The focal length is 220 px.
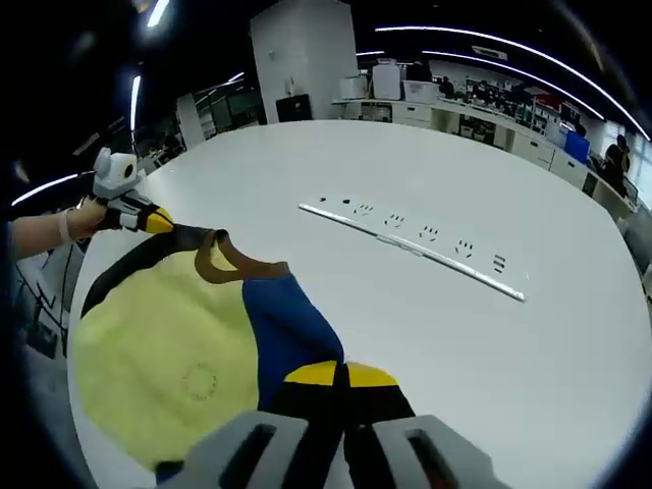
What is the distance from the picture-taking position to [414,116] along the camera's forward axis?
5.065ft

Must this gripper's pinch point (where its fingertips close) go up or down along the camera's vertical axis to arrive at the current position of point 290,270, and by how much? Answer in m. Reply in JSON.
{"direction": "up", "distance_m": 0.046}

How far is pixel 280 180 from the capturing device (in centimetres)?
36.0

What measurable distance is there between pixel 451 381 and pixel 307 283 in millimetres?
147

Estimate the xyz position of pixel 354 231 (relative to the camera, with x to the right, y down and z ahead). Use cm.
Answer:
(1.9, -3.2, 23.7)

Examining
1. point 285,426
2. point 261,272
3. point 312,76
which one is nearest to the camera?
point 285,426

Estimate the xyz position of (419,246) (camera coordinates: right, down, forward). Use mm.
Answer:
(85, -15, 211)

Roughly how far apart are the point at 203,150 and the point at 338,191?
3.358 ft

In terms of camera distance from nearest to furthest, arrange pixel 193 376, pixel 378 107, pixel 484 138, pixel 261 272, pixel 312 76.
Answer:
pixel 193 376 → pixel 261 272 → pixel 312 76 → pixel 378 107 → pixel 484 138

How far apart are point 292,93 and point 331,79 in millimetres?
517

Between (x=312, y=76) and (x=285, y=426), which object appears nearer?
(x=285, y=426)

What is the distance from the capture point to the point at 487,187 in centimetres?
28.6

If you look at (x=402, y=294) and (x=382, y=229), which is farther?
(x=382, y=229)

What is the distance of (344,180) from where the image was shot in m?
0.327

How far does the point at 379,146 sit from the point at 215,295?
1.487 feet

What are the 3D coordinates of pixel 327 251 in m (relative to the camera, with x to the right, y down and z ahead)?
(-0.009, -0.010, 0.222)

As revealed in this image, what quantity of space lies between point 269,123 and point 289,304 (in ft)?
10.585

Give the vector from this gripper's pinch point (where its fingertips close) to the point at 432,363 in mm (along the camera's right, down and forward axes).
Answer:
(58, 18, 4)

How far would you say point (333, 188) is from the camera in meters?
0.312

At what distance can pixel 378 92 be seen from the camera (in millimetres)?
1623

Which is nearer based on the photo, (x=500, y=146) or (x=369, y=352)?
(x=369, y=352)

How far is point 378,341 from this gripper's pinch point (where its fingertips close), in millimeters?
30

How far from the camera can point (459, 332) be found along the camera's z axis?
5.63 inches

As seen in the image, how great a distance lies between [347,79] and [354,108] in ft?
2.039

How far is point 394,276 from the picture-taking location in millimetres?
189

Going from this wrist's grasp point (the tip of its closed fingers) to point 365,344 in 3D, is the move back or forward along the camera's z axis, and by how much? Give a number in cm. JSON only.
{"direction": "forward", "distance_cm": 2.2}

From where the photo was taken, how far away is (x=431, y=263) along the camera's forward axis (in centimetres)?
19.4
